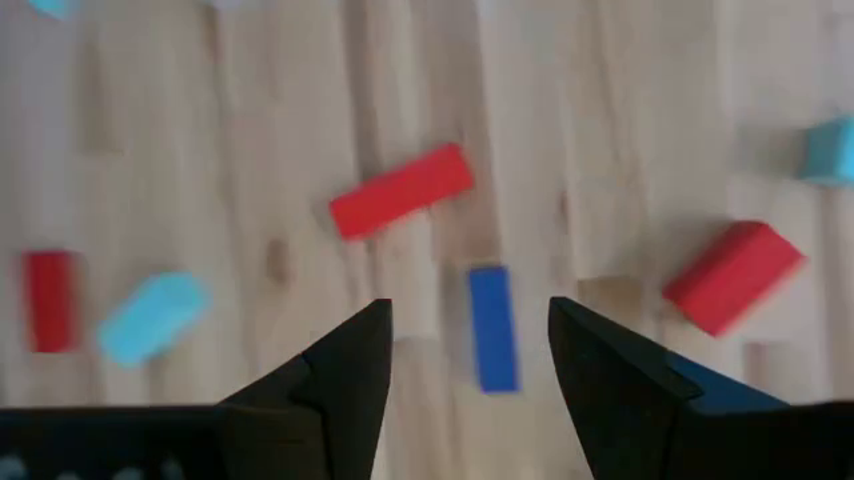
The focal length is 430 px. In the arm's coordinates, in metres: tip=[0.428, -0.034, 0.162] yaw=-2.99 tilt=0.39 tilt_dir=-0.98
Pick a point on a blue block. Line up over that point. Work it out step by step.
Blue block: pixel (487, 279)
Spot straight below the gripper: (498, 270)
Gap right in the image ≈ -0.006 m
Gap up in the image ≈ -0.005 m
Image right, in the arm's axes = (cos(yaw), sin(yaw)) = (cos(-2.99), sin(-2.99)) = (-0.989, -0.151)
Image up, in the arm's axes = (-sin(yaw), cos(yaw)) = (0.151, -0.989)
Move = gap right × image right + gap up × image up = -0.006 × (-0.989, -0.151) + (-0.005) × (0.151, -0.989) = (0.005, 0.006) m
Target = tip + move = (0.428, -0.034) + (0.005, 0.006) = (0.433, -0.028) m
Length of the move = √(0.005² + 0.006²) = 0.008 m
Already lined up (within 0.02 m)? 0.008 < 0.02, so yes
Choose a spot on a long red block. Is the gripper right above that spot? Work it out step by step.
Long red block: pixel (48, 266)
Spot straight below the gripper: (498, 270)
Gap right in the image ≈ -0.336 m
Gap up in the image ≈ -0.003 m
Image right, in the arm's axes = (cos(yaw), sin(yaw)) = (cos(-2.99), sin(-2.99)) = (-0.989, -0.151)
Image up, in the arm's axes = (-sin(yaw), cos(yaw)) = (0.151, -0.989)
Move = gap right × image right + gap up × image up = -0.336 × (-0.989, -0.151) + (-0.003) × (0.151, -0.989) = (0.332, 0.054) m
Target = tip + move = (0.428, -0.034) + (0.332, 0.054) = (0.760, 0.020) m
Length of the move = √(0.332² + 0.054²) = 0.336 m
Lined up (within 0.02 m)? 0.336 ≥ 0.02, so no
